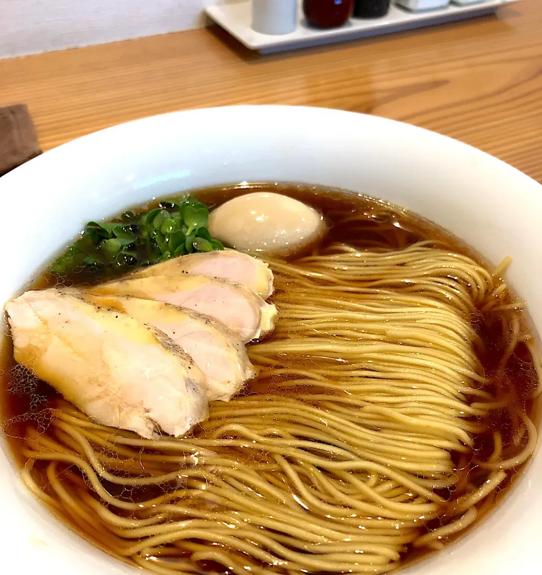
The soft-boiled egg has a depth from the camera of 13.6 inches.
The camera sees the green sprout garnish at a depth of 13.4 inches.
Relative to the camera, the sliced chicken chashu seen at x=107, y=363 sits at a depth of 10.9 inches.
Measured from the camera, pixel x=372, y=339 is 12.0 inches away.
